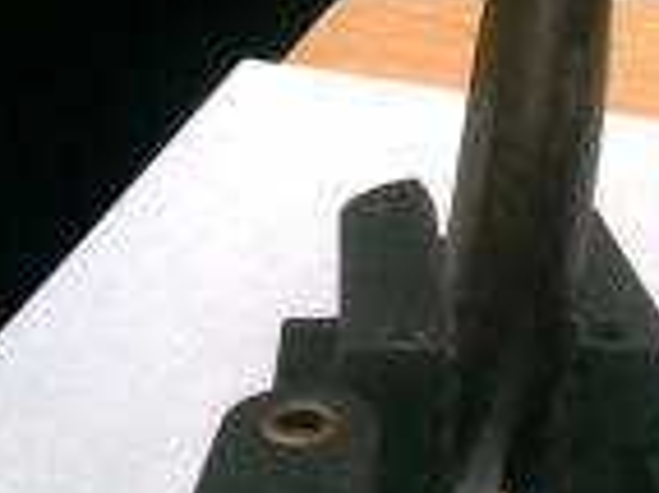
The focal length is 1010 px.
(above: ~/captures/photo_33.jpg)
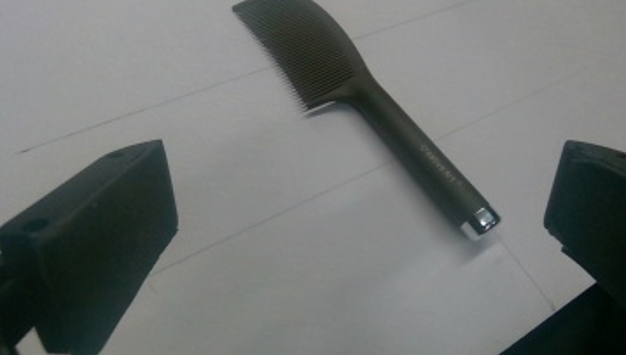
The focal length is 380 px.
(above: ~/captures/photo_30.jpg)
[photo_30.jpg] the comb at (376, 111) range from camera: 21.6 cm
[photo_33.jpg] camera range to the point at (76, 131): 122.6 cm
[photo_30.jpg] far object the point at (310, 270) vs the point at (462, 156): The point at (462, 156)
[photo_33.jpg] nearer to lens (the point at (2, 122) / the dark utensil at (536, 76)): The dark utensil at (536, 76)
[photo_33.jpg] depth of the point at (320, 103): 56.5 cm
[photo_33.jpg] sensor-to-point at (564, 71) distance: 6.9 cm
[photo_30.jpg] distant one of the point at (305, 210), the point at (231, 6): The point at (231, 6)
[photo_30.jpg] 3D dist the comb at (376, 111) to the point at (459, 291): 10.6 cm
